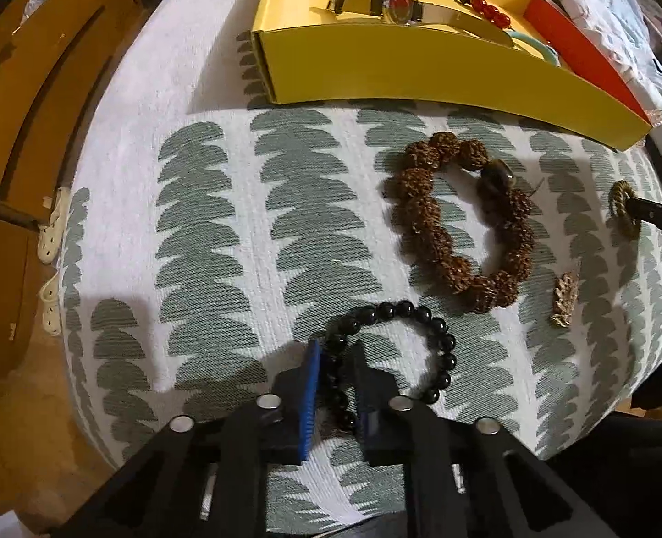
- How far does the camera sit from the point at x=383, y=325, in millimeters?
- Around 130 mm
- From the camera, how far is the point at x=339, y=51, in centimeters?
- Around 11.0 cm
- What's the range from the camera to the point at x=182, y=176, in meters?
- Around 0.139 m
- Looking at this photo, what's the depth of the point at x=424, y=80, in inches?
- Around 5.1 in
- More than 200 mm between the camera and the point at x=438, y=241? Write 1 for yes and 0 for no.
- 0
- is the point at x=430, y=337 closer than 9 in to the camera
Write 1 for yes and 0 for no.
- 1
